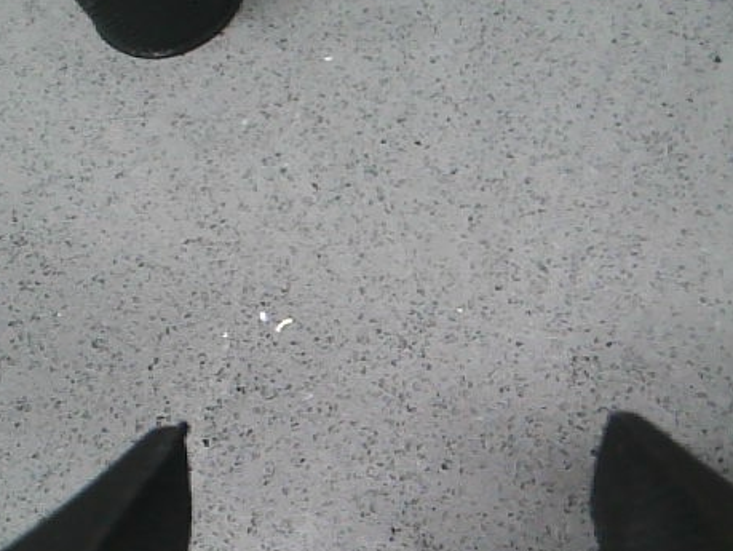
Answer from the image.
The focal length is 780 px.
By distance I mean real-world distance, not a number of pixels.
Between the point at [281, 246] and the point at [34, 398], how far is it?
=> The distance is about 122 mm.
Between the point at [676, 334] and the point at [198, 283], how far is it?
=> The distance is about 199 mm.
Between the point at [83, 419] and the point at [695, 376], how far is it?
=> The distance is about 246 mm.
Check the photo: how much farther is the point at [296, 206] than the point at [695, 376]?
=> Roughly 58 mm.
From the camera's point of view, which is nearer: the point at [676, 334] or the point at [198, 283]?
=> Should be the point at [676, 334].
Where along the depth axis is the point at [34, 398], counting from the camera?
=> The depth is 342 mm.
